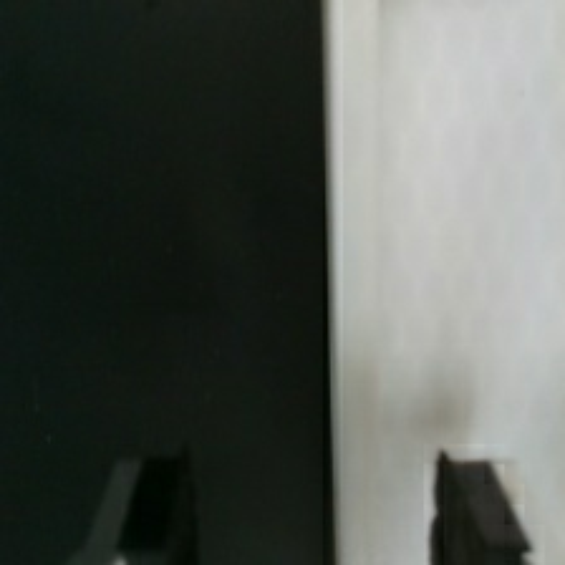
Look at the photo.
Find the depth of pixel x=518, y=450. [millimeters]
About 95 mm from the camera.
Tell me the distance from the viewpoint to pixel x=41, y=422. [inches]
4.1 in or so.
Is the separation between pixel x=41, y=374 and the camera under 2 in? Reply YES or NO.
NO
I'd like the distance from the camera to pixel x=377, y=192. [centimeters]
8.7 cm, roughly.
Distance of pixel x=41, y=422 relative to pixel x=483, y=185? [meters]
About 0.111 m apart.
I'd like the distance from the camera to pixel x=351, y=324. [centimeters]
Around 9.2 cm.
